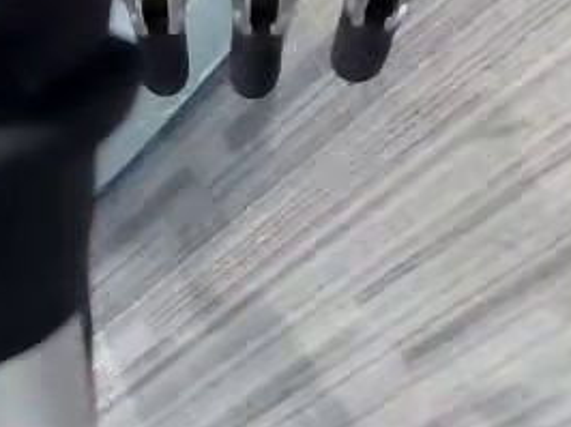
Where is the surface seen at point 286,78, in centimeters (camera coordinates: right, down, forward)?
(0.0, -14.8, 70.1)

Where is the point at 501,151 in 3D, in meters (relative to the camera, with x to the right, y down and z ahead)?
(0.196, -0.058, 0.607)

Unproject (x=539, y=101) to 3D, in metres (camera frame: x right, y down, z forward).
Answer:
(0.226, -0.101, 0.595)

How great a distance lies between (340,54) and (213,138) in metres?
0.567

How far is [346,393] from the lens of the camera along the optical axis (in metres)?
0.662

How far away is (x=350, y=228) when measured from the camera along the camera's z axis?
26.19 inches

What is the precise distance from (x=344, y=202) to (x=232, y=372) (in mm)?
225

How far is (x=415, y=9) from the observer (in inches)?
25.37

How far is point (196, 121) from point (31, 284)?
2.316 feet

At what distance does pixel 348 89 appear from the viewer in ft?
2.203

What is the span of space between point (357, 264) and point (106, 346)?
34.1cm

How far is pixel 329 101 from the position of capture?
2.229 feet

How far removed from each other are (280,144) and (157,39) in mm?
561

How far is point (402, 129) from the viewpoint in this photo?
64.6 centimetres

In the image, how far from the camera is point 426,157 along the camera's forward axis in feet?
2.087

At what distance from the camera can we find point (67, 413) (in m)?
0.071

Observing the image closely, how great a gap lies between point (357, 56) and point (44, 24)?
13.9cm

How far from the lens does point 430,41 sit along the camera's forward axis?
2.091 feet
